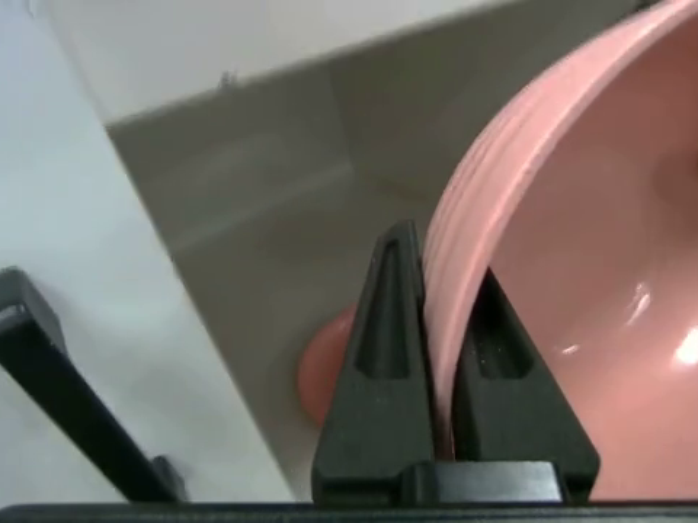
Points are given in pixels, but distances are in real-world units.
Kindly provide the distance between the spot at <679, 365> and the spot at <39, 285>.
0.195m
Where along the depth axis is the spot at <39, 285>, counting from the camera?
0.124m
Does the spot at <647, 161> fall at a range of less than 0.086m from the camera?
nope
